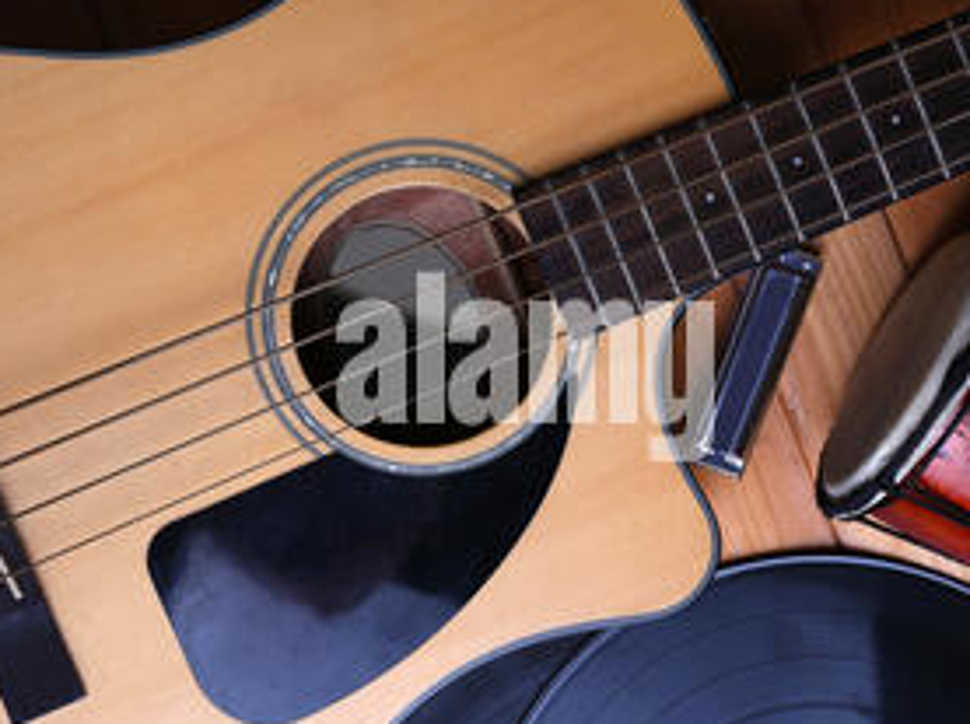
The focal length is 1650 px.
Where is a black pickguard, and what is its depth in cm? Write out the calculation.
Location: (337, 571)
Edge pixels: (180, 641), (562, 452)
Apparent size = √((562 - 180)² + (641 - 452)²) = 426 px
Actual size ≈ 16.2 cm
Depth = focal length × actual size / apparent size = 1650 × 16.2 / 426 = 62.7 cm
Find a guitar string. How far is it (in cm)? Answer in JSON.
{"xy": [611, 222], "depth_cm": 61.9}
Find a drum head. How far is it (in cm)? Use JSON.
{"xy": [919, 368], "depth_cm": 66.3}
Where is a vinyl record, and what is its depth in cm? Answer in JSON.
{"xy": [824, 718], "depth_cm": 74.7}
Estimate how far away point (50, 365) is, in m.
0.607
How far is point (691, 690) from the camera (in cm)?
74.3
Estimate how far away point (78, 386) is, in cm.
60.8
